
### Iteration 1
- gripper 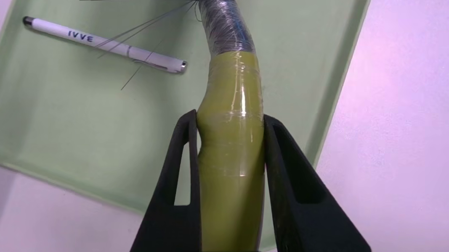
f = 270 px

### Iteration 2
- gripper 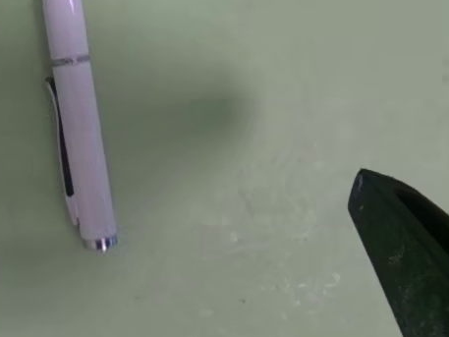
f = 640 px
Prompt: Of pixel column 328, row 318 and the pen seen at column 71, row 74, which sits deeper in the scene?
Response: Pixel column 328, row 318 is further.

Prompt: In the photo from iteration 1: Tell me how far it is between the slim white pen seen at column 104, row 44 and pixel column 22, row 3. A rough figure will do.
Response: Somewhere around 8 cm.

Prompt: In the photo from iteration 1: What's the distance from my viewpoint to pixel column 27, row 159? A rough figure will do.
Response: Depth: 21 cm.

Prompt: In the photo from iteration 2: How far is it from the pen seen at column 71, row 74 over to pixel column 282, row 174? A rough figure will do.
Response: The distance is about 6 cm.

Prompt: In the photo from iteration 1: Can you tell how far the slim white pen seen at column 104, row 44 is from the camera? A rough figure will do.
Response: Maybe 21 cm.

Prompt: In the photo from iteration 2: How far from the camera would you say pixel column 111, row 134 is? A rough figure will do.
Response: The depth is 16 cm.

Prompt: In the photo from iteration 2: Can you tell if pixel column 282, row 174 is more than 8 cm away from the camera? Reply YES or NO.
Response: YES

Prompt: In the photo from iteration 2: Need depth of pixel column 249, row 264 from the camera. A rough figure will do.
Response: Roughly 17 cm.

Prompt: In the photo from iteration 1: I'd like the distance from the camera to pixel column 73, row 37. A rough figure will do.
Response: It's 21 cm away.

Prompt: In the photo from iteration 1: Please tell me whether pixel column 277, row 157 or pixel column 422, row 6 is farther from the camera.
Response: That's pixel column 422, row 6.

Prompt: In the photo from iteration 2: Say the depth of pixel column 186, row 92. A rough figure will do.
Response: It's 16 cm away.

